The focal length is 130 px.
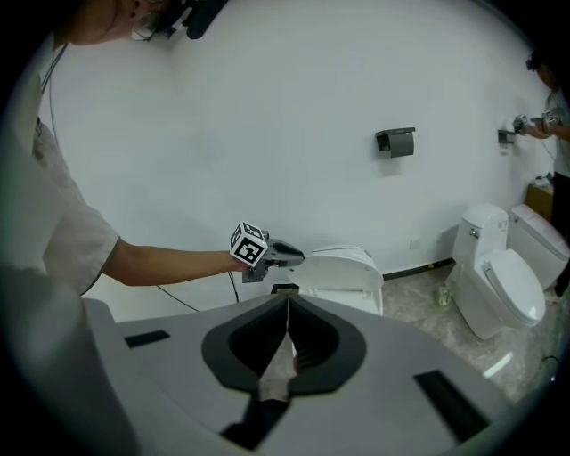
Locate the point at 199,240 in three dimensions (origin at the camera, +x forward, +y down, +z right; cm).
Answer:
(69.2, 6.6, -50.6)

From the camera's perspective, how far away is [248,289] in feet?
3.23

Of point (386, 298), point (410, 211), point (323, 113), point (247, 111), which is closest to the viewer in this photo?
point (323, 113)

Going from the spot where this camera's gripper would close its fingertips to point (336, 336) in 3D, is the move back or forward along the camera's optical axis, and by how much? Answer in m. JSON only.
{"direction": "back", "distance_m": 0.053}

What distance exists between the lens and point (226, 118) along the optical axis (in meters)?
0.64

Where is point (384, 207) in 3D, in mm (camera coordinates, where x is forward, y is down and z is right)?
(703, -123, 575)

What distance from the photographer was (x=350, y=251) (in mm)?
605

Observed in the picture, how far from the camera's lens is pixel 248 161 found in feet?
2.47

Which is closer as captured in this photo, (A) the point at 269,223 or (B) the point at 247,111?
(B) the point at 247,111

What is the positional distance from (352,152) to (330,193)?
253mm

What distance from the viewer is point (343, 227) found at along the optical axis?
83.2 centimetres

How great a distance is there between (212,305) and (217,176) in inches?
32.59

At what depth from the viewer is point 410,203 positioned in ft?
2.11

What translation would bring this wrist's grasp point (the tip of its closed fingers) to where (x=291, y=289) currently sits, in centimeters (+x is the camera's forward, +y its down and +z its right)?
(116.3, 54.8, 4.2)

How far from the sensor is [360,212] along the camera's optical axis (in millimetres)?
756

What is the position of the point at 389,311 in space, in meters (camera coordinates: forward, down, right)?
(0.758, 0.610, 0.746)

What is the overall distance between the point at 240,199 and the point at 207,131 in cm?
52.2

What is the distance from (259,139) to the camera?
675 millimetres

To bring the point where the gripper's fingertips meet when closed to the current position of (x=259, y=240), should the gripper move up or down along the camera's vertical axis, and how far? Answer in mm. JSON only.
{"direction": "up", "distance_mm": 27}

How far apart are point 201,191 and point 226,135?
38.1 centimetres

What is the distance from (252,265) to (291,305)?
0.746 feet

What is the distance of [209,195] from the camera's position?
0.82 m

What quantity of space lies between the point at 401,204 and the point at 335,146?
51.9 cm

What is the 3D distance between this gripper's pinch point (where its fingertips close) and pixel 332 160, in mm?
730

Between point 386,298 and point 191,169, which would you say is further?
point 386,298

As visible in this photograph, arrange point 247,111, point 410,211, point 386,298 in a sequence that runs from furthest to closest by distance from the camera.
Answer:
point 386,298, point 410,211, point 247,111
